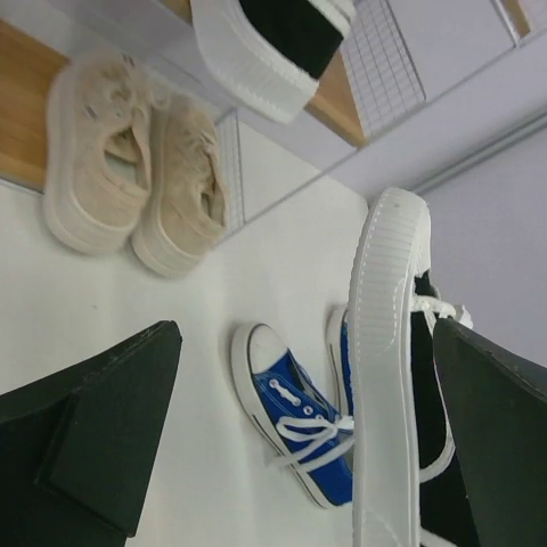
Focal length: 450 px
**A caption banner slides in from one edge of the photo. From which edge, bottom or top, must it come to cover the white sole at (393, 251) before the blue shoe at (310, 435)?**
top

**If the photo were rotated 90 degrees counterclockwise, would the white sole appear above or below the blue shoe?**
above

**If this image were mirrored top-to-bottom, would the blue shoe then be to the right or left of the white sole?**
left

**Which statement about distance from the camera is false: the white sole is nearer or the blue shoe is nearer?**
the blue shoe is nearer

